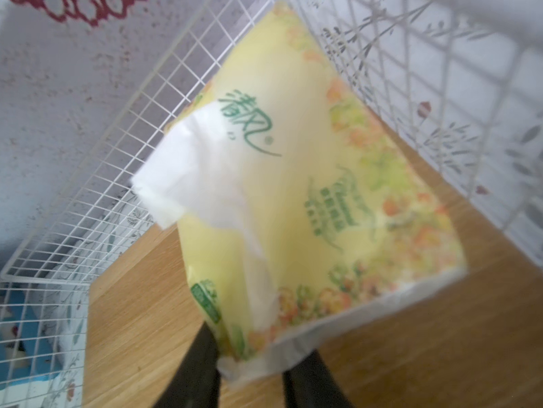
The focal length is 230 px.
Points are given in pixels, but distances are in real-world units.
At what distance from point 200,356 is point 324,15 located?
0.714 ft

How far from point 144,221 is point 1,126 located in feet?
0.596

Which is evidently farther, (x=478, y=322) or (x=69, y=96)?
(x=69, y=96)

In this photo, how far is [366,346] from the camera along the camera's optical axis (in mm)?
94

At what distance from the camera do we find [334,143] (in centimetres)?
6.7

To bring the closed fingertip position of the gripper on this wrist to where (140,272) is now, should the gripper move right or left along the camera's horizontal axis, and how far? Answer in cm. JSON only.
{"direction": "left", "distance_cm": 10.3}

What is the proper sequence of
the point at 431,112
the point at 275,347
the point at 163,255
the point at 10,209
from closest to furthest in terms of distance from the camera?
1. the point at 275,347
2. the point at 431,112
3. the point at 163,255
4. the point at 10,209

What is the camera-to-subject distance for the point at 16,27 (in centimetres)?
17.3

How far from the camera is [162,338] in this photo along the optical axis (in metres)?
0.150

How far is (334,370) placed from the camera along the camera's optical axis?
0.096 m

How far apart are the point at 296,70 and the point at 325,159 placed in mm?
30

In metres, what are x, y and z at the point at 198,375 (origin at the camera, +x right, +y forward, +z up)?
(-0.020, 0.062, -0.044)

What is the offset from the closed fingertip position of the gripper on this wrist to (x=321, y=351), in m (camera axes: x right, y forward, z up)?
(0.029, 0.004, -0.009)

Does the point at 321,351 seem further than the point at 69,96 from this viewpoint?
No

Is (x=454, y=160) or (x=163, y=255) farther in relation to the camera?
(x=163, y=255)

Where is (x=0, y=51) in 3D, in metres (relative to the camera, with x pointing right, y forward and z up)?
(-0.242, 0.178, 0.126)

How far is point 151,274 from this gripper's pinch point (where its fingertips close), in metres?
0.119

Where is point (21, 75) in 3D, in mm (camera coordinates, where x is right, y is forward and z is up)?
(-241, 194, 115)

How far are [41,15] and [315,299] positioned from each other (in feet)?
0.966

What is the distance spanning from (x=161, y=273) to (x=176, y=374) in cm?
12.2

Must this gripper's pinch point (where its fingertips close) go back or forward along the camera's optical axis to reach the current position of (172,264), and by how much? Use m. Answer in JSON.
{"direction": "forward", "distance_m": 0.071}

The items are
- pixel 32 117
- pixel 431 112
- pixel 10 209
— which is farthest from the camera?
pixel 10 209

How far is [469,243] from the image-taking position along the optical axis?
0.088 meters

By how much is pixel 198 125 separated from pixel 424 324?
0.103 m

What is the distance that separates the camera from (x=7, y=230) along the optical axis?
0.285 metres

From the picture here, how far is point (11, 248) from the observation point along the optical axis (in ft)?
0.996

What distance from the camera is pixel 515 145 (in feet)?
0.329
